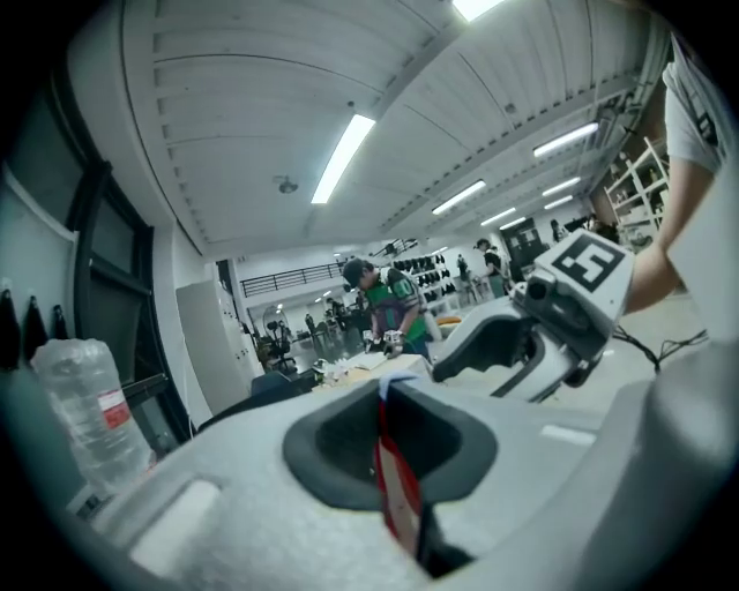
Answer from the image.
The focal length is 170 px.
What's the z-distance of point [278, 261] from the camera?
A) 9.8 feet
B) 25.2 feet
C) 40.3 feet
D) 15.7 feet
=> D
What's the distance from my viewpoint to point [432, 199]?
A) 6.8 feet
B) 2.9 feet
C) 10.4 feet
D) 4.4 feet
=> C
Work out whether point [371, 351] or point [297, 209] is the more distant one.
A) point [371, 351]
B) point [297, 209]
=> B
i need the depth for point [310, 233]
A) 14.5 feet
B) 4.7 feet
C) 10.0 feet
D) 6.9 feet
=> C
